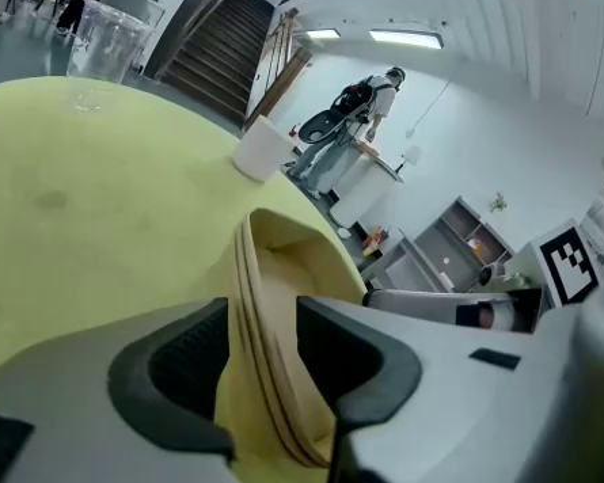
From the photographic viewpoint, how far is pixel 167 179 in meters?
0.177

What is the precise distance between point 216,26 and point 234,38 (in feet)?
1.182

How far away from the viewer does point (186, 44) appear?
158.8cm

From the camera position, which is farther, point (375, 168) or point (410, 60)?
point (410, 60)

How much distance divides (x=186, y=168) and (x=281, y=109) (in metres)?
4.956

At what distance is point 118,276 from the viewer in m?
0.095

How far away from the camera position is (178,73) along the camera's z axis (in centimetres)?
155.9

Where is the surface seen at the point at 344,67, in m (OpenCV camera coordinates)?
(0.919, -3.138, 2.968)

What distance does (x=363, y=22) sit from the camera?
84.24 inches

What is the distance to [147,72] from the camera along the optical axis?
4.067 ft

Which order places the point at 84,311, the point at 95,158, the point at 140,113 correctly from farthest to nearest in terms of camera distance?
1. the point at 140,113
2. the point at 95,158
3. the point at 84,311

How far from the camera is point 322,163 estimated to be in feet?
6.830

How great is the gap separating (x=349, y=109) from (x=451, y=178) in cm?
119.5

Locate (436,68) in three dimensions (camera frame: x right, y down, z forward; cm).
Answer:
(181.4, -202.7, 184.4)

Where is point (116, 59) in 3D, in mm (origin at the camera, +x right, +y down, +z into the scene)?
(-196, -191, 108)

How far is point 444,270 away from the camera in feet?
5.623

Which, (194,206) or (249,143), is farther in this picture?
(249,143)

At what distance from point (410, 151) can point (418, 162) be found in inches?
10.47

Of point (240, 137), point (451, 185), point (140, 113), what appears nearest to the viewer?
point (140, 113)

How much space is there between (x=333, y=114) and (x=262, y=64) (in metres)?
2.193

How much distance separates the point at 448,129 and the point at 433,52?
1298mm

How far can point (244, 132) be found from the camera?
218.2cm

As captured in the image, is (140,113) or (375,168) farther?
(375,168)
